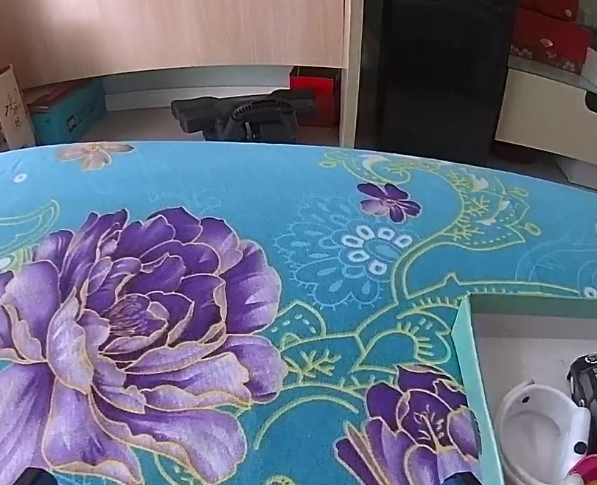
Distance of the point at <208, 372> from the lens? 8.2 inches.
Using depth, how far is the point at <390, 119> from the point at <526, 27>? 22.3 inches.
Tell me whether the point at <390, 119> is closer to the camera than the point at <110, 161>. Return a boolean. False
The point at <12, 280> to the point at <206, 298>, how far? 5.3 inches.
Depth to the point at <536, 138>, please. 47.5 inches.
